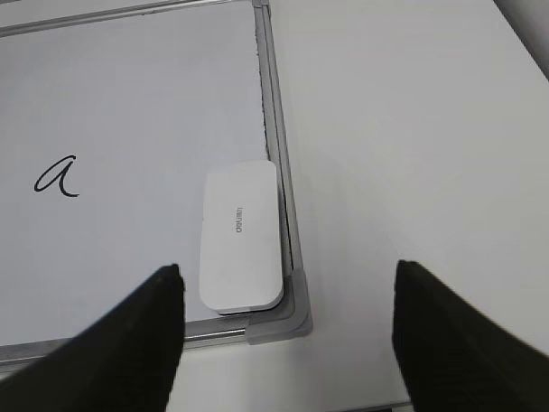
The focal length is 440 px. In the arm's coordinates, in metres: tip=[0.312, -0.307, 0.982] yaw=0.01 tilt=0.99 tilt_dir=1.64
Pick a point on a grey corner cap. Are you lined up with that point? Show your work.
Grey corner cap: pixel (290, 321)
Where the gripper would land, going straight down: (308, 404)
Error right in the image ≈ -0.010 m
Error up in the image ≈ 0.052 m
Image right, in the arm's axes = (cos(yaw), sin(yaw)) = (cos(0.01), sin(0.01)) = (1.000, 0.010)
Image up, in the arm's axes = (-sin(yaw), cos(yaw)) = (-0.010, 1.000)
Move = error right × image right + error up × image up = -0.010 × (1.000, 0.010) + 0.052 × (-0.010, 1.000) = (-0.011, 0.052) m
Target = tip + move = (0.312, -0.307) + (-0.011, 0.052) = (0.301, -0.255) m
Length of the move = √((-0.011)² + 0.052²) = 0.053 m
Lined up (within 0.02 m)? 0.053 ≥ 0.02, so no
